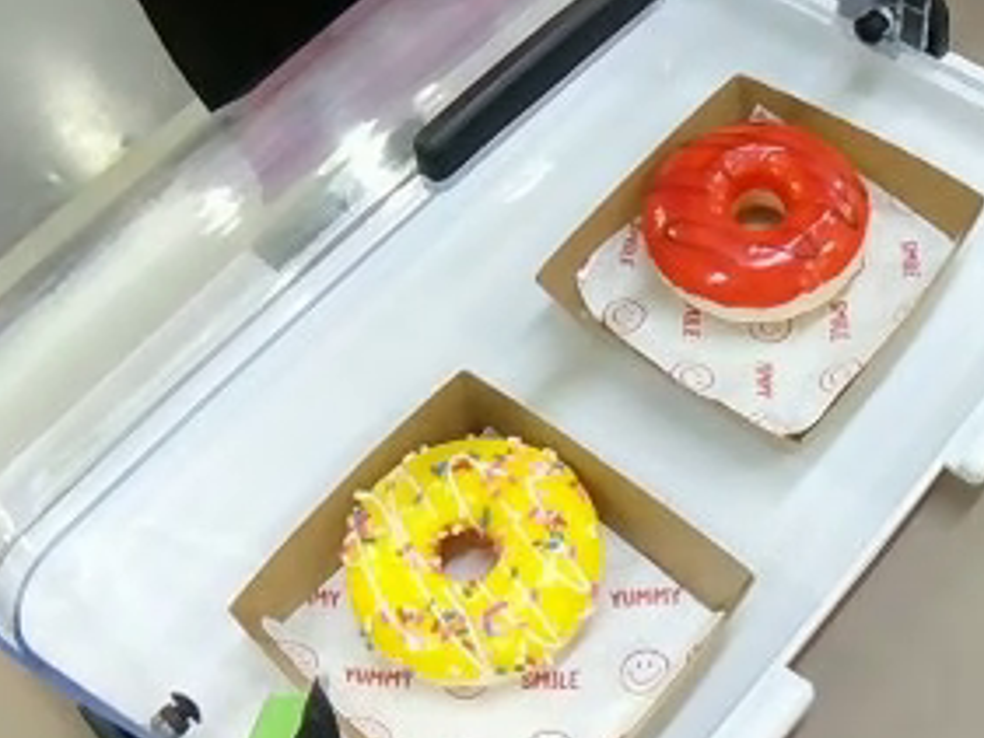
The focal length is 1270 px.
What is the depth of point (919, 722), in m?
0.428
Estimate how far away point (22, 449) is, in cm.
30.5
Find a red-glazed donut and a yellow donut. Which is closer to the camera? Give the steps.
Red-glazed donut: at (751, 218), depth ~ 51.9 cm
Yellow donut: at (502, 494), depth ~ 44.5 cm
Depths: 44.5 < 51.9
Answer: yellow donut
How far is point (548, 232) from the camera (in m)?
0.552
